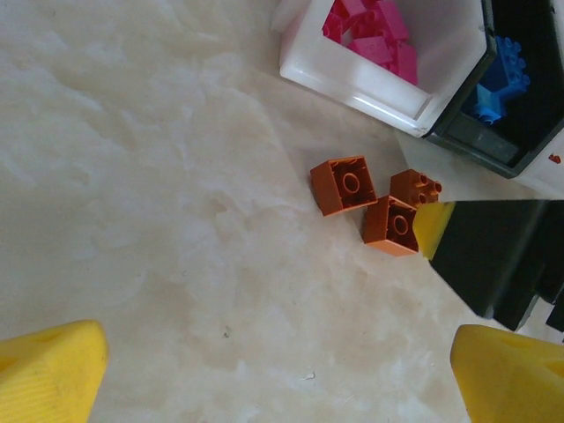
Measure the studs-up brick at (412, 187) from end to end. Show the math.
True size ≈ 3.7 cm
Edges: (391, 178), (438, 199)
Size in pixels = √((438 - 391)² + (199 - 178)²) = 51 px
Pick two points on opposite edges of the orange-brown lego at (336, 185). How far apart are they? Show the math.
True size ≈ 3.7 cm
Edges: (314, 192), (369, 177)
Size in pixels = √((369 - 314)² + (192 - 177)²) = 57 px
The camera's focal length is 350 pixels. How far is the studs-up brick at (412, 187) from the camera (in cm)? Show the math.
Depth = focal length · true size / size in pixels = 350 · 3.7 / 51 = 25.4 cm
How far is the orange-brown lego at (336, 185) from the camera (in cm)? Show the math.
Depth = focal length · true size / size in pixels = 350 · 3.7 / 57 = 22.7 cm
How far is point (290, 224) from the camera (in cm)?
21.2
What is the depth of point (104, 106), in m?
0.17
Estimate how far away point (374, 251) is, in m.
0.24
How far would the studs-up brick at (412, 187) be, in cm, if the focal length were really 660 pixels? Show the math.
Depth = focal length · true size / size in pixels = 660 · 3.7 / 51 = 47.9 cm
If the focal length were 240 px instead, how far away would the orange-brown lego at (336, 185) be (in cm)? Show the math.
Depth = focal length · true size / size in pixels = 240 · 3.7 / 57 = 15.6 cm
